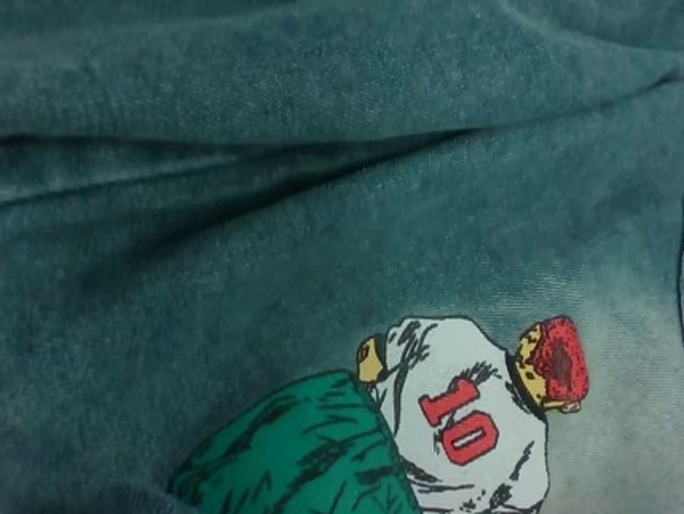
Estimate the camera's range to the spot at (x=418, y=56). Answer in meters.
0.234 m
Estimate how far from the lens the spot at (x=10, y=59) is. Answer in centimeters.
17.5 cm
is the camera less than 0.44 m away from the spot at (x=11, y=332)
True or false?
True
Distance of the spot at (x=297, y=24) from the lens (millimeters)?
215 mm
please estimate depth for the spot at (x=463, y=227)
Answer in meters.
0.265 m
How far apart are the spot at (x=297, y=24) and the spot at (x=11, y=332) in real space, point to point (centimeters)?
9.1 cm
